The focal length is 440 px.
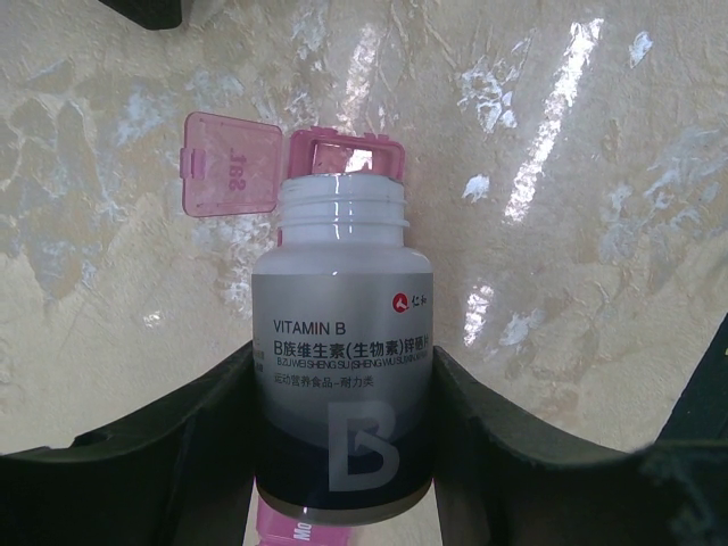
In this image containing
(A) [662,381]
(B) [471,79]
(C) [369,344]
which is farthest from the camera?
(A) [662,381]

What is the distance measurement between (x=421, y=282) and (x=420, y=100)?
0.078 metres

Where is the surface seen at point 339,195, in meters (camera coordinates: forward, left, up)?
(0.112, 0.008, 0.021)

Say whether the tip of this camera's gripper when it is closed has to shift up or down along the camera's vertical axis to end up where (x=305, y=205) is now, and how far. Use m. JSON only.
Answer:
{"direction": "up", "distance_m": 0.043}

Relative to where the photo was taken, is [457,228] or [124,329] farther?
[124,329]

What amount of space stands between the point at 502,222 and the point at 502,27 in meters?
0.067

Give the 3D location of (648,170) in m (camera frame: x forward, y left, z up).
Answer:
(0.158, -0.100, 0.038)

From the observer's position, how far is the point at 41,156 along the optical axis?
17.7cm

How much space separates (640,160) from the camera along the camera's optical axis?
157 millimetres

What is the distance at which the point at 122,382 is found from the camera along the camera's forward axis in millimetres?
201

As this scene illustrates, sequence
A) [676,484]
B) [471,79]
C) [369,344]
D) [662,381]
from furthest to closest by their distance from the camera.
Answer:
[662,381] → [471,79] → [369,344] → [676,484]

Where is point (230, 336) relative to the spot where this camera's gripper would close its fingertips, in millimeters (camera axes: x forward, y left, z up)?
(42, 52, -1)

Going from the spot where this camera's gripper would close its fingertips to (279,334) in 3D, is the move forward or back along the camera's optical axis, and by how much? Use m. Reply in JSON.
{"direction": "back", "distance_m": 0.040}

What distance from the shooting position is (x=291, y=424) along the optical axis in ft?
0.352

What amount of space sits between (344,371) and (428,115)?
0.333ft

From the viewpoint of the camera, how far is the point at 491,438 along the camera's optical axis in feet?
0.232

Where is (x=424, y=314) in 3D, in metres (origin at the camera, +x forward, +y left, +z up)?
(0.117, -0.014, -0.010)

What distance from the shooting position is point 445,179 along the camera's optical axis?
0.165m

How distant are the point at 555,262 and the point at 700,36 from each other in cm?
8.7

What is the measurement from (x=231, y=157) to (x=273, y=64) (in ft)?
0.179

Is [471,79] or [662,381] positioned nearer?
[471,79]

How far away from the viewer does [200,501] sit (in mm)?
84

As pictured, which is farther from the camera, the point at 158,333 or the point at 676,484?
the point at 158,333

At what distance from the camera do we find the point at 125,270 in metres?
0.187

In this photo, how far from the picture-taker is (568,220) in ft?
0.542

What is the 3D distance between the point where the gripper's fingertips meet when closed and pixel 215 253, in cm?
7.3

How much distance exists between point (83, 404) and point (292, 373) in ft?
0.517
